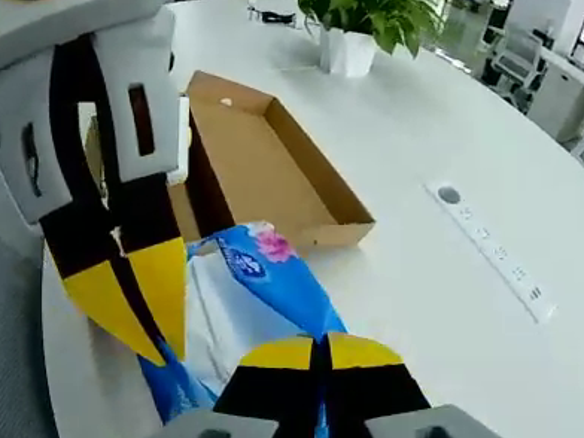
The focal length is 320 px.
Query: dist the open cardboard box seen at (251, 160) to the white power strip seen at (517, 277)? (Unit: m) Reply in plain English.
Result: Just about 0.406 m.
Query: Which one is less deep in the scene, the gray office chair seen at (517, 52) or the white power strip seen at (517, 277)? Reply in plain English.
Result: Looks like the white power strip.
